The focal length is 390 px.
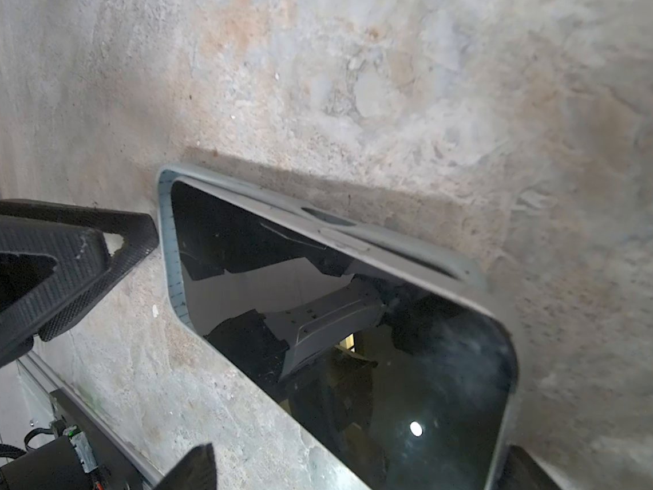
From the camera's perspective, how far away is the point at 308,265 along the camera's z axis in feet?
0.389

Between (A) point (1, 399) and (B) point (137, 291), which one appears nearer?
(B) point (137, 291)

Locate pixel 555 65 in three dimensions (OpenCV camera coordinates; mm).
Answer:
(48, -35, 78)

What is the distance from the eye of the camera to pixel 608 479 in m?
0.086

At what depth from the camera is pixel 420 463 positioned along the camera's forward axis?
0.106 meters

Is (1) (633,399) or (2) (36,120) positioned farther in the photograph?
(2) (36,120)

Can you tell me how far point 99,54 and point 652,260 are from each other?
25.2cm

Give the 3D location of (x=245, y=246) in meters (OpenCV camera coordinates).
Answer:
(-0.028, 0.001, 0.140)

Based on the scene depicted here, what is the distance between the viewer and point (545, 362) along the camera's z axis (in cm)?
9.0

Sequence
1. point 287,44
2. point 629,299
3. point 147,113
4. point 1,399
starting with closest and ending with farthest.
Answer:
point 629,299 → point 287,44 → point 147,113 → point 1,399

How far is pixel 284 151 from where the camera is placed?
5.34 inches

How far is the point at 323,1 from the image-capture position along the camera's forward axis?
11.3cm

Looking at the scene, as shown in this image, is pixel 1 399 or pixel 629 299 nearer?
pixel 629 299

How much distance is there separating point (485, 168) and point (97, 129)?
0.753 feet

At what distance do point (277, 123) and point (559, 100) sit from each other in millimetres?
88

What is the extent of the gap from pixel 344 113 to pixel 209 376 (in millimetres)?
152

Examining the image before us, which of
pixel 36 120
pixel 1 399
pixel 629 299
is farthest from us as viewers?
pixel 1 399

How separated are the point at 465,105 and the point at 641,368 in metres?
0.067

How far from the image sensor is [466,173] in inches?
3.72

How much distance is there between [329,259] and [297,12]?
7.2 cm

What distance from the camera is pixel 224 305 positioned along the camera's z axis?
0.160m

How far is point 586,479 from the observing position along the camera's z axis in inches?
3.51

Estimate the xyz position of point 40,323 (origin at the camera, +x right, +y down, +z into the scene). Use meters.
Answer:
(-0.098, 0.025, 0.139)
